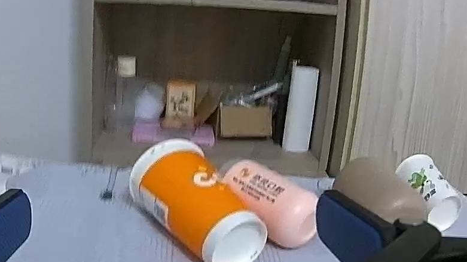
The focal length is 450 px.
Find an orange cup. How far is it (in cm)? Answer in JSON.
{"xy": [174, 183], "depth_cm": 41.3}
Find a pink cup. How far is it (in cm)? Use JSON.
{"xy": [287, 207], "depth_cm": 40.2}
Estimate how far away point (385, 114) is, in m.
0.780
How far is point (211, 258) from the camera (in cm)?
35.5
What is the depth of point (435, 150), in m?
0.792
